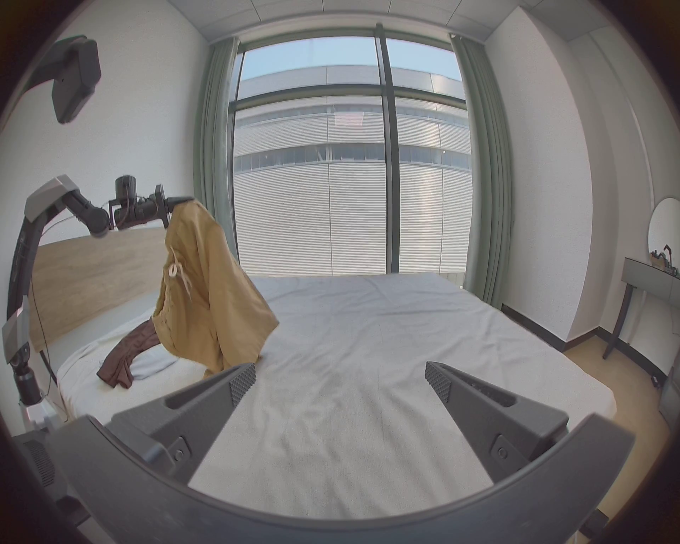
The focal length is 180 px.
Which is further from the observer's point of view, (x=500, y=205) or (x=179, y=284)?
(x=500, y=205)

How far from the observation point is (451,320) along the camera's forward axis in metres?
0.69

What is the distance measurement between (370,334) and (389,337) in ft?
0.23

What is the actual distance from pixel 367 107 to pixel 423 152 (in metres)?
0.65

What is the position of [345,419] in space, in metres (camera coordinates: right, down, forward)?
(0.013, 0.312, 0.326)

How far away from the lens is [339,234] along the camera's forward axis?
1569 mm

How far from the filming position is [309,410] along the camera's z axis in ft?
1.15

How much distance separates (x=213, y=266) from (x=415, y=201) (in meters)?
1.48

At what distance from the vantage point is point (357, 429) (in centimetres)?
30.1

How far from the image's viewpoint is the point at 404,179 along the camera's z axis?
4.451 ft

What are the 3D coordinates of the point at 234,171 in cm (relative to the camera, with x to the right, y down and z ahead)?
(-97.9, -93.7, 145.1)

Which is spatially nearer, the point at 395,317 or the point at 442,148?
the point at 395,317

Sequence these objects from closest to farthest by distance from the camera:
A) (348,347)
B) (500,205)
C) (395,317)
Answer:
(348,347) < (395,317) < (500,205)

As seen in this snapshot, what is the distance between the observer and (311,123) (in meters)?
1.35

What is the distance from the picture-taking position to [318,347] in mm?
582

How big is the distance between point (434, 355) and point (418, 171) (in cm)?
142.0

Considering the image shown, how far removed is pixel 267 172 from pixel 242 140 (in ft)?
1.50

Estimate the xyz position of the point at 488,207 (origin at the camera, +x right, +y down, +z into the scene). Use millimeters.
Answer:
(1246, -535, 1224)

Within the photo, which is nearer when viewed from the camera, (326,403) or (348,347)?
(326,403)

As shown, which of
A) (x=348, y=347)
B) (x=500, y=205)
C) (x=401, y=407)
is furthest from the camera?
(x=500, y=205)

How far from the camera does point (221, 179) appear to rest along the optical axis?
1278 millimetres

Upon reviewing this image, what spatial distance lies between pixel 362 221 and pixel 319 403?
1.41 metres

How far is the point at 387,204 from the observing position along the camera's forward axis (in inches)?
57.78
